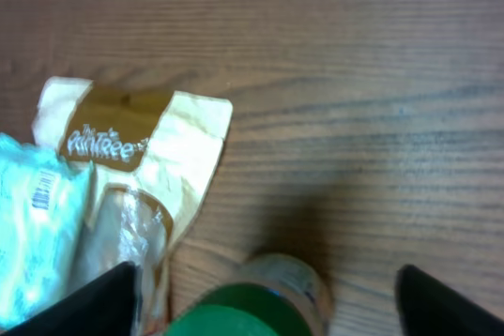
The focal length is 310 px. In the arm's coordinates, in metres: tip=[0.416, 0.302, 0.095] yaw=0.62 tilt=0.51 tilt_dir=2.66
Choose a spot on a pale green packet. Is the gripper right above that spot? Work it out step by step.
Pale green packet: at (33, 190)
Where the gripper would land: (316, 227)
Gap right in the image ≈ -0.172 m
Gap up in the image ≈ 0.022 m
Image right, in the arm's axes = (cos(yaw), sin(yaw)) = (cos(0.62), sin(0.62)) = (0.814, 0.581)
Image up, in the arm's axes = (-sin(yaw), cos(yaw)) = (-0.581, 0.814)
Move = gap right × image right + gap up × image up = -0.172 × (0.814, 0.581) + 0.022 × (-0.581, 0.814) = (-0.153, -0.082) m
New position = tip + move = (0.416, 0.302) + (-0.153, -0.082) = (0.263, 0.220) m
Distance to move = √((-0.153)² + (-0.082)²) = 0.174 m
Lined up (within 0.02 m)? 0.174 ≥ 0.02, so no
